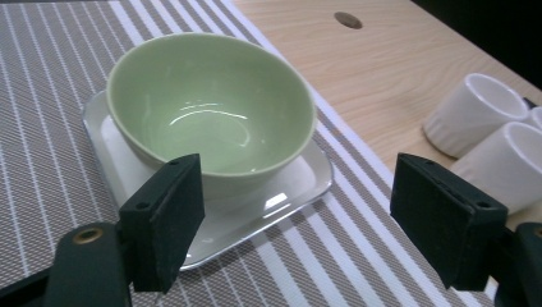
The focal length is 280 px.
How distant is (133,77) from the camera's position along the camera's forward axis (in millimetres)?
169

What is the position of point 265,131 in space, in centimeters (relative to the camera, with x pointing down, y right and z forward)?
(-1.8, -0.5, 22.0)

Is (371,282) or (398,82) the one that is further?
(398,82)

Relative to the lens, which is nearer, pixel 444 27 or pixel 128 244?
pixel 128 244

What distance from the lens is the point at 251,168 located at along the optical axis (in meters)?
0.213

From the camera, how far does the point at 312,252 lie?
0.192 m

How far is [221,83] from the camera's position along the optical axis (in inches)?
8.60

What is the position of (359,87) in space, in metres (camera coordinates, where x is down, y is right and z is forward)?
(-0.079, 0.106, 0.332)

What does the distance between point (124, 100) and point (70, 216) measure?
78mm

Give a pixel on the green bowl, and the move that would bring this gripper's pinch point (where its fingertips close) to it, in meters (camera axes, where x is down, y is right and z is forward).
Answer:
[211,105], offset (-0.046, -0.058, 0.112)

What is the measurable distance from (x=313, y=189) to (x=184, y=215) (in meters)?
0.149

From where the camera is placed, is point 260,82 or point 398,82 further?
point 398,82

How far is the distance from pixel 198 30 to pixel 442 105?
0.279m

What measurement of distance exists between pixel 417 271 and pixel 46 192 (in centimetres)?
25.8

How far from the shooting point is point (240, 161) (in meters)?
0.219

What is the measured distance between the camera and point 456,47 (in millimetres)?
493

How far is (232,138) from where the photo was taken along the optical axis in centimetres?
22.8

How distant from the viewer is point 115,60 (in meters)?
0.254
